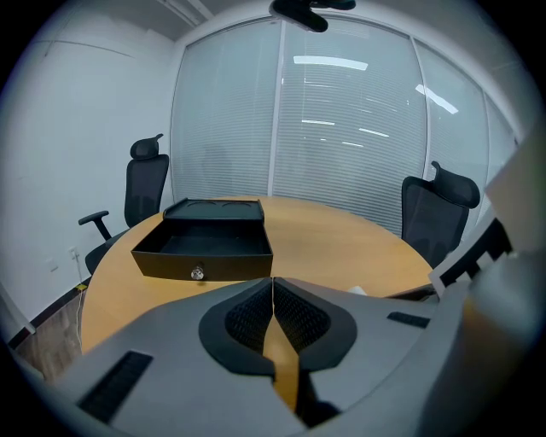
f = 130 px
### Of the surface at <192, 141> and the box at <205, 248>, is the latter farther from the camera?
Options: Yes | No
No

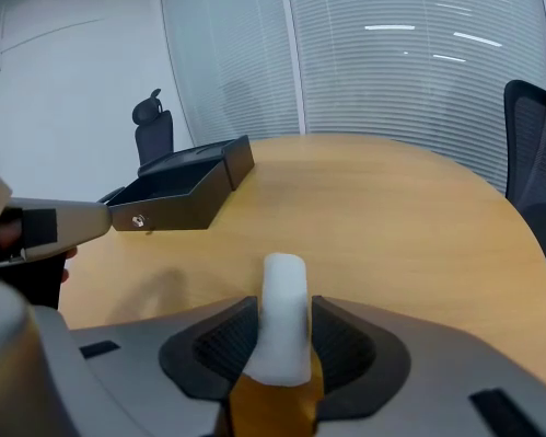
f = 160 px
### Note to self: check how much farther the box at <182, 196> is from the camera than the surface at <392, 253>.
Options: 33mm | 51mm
51mm

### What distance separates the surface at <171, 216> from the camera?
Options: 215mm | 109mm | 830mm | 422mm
215mm

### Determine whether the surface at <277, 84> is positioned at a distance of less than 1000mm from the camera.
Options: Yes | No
Yes

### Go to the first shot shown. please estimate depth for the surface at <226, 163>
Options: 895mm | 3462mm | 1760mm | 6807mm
895mm

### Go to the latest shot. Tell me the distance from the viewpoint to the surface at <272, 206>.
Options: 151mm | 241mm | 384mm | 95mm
241mm

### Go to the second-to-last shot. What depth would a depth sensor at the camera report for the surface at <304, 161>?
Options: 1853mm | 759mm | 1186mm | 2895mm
759mm

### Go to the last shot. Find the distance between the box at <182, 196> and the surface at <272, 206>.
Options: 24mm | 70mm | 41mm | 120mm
120mm

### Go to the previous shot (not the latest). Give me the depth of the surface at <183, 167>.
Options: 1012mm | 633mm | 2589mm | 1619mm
1012mm

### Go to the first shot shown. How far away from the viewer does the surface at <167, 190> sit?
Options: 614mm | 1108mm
1108mm

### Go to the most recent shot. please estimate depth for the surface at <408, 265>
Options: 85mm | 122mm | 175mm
122mm

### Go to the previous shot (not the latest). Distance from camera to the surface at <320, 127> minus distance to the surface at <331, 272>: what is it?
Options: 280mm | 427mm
427mm

